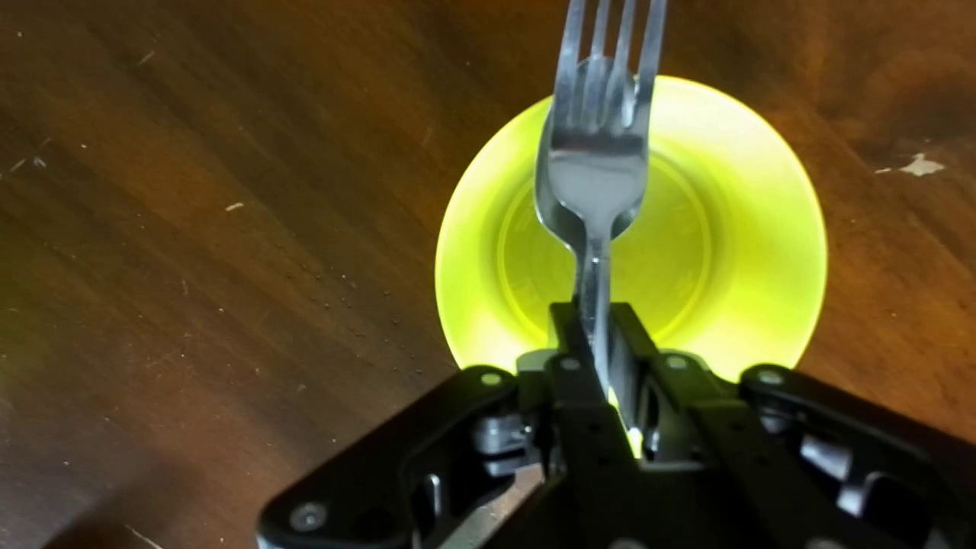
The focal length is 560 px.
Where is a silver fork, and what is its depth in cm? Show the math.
Pixel: (581, 113)
Endpoints: (551, 187), (642, 197)
Apparent span = √((642 - 551)² + (197 - 187)²) = 92 px
Physical span ≈ 2.6 cm
Depth = focal length · physical span / apparent span = 560 · 2.6 / 92 = 15.8 cm
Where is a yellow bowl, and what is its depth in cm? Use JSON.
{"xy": [720, 250], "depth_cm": 21.5}
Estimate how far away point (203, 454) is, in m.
0.24
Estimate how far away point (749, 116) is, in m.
0.16
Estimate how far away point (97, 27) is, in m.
0.21
